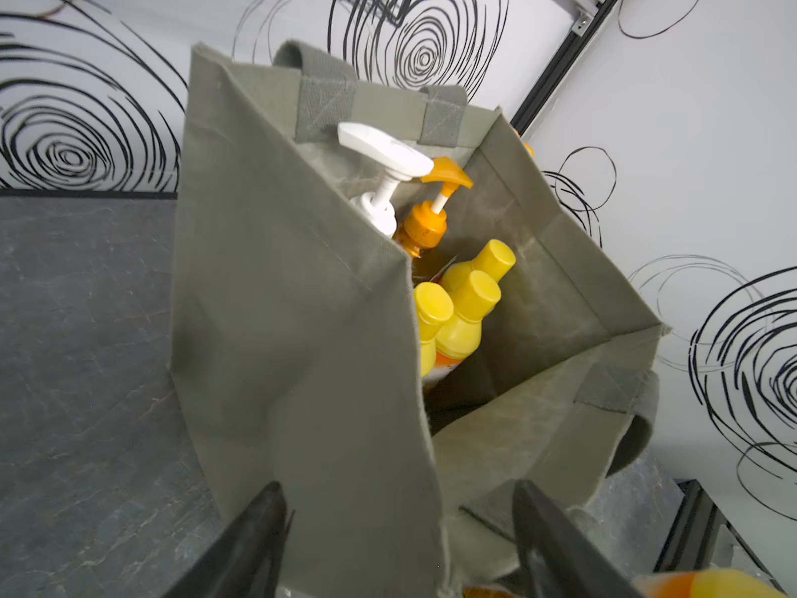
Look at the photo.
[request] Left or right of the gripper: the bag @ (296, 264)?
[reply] Left for the bag @ (296, 264).
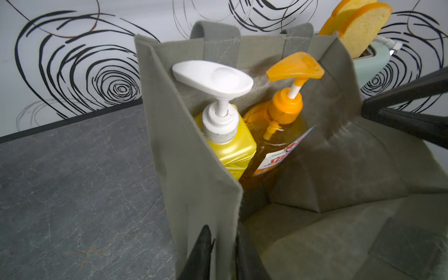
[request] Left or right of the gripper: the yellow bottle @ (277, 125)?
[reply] Right for the yellow bottle @ (277, 125).
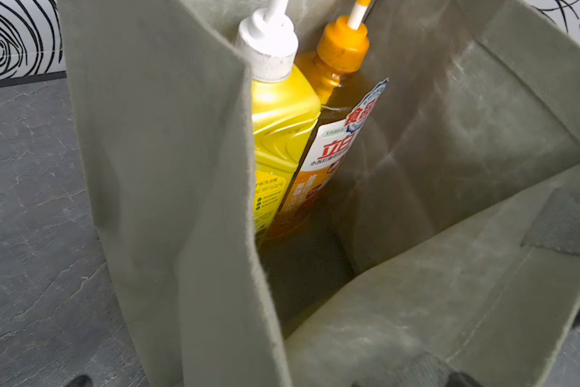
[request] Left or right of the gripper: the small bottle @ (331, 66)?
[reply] Right for the small bottle @ (331, 66).
